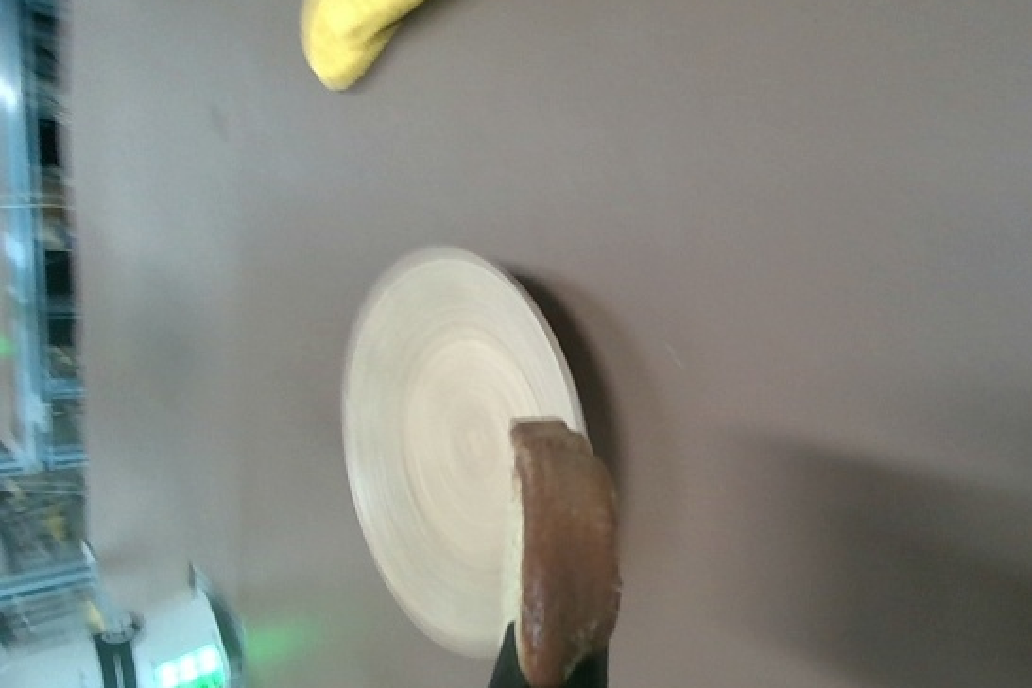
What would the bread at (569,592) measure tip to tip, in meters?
I'd guess 0.049 meters.
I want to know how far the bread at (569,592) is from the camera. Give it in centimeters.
Looks like 12.5 centimeters.
